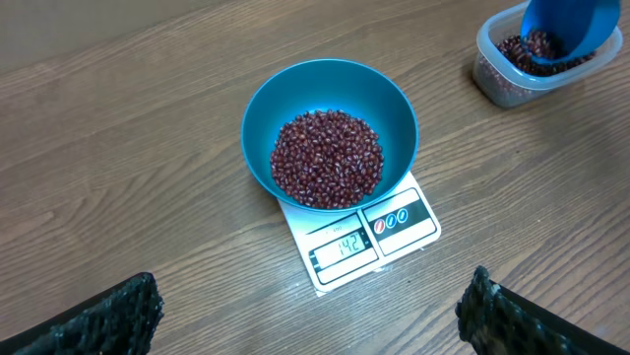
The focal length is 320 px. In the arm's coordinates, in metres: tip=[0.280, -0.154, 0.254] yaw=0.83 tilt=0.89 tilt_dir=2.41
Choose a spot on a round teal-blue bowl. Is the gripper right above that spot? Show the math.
Round teal-blue bowl: at (320, 84)
Where the gripper would land: (315, 317)
Gap right in the image ≈ 0.002 m
Gap up in the image ≈ 0.236 m
Image right, in the arm's axes = (cos(yaw), sin(yaw)) = (cos(0.83), sin(0.83)) = (0.675, 0.738)
Image up, in the arm's axes = (-sin(yaw), cos(yaw)) = (-0.738, 0.675)
Move = gap right × image right + gap up × image up = 0.002 × (0.675, 0.738) + 0.236 × (-0.738, 0.675) = (-0.173, 0.161) m
New position = tip + move = (0.280, -0.154) + (-0.173, 0.161) = (0.107, 0.007) m
Length of the move = √((-0.173)² + 0.161²) = 0.236 m
Lined up (within 0.02 m)? 0.236 ≥ 0.02, so no
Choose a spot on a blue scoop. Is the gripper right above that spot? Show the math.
Blue scoop: at (581, 21)
Where the gripper would land: (315, 317)
Gap right in the image ≈ 0.283 m
Gap up in the image ≈ 0.292 m
Image right, in the arm's axes = (cos(yaw), sin(yaw)) = (cos(0.83), sin(0.83)) = (0.675, 0.738)
Image up, in the arm's axes = (-sin(yaw), cos(yaw)) = (-0.738, 0.675)
Move = gap right × image right + gap up × image up = 0.283 × (0.675, 0.738) + 0.292 × (-0.738, 0.675) = (-0.024, 0.406) m
New position = tip + move = (0.280, -0.154) + (-0.024, 0.406) = (0.256, 0.252) m
Length of the move = √((-0.024)² + 0.406²) = 0.407 m
Lined up (within 0.02 m)? 0.407 ≥ 0.02, so no
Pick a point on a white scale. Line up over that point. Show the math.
White scale: at (350, 242)
Where the gripper would land: (315, 317)
Gap right in the image ≈ 0.037 m
Gap up in the image ≈ 0.074 m
Image right, in the arm's axes = (cos(yaw), sin(yaw)) = (cos(0.83), sin(0.83)) = (0.675, 0.738)
Image up, in the arm's axes = (-sin(yaw), cos(yaw)) = (-0.738, 0.675)
Move = gap right × image right + gap up × image up = 0.037 × (0.675, 0.738) + 0.074 × (-0.738, 0.675) = (-0.030, 0.077) m
New position = tip + move = (0.280, -0.154) + (-0.030, 0.077) = (0.250, -0.077) m
Length of the move = √((-0.030)² + 0.077²) = 0.083 m
Lined up already (within 0.02 m)? 0.083 ≥ 0.02, so no
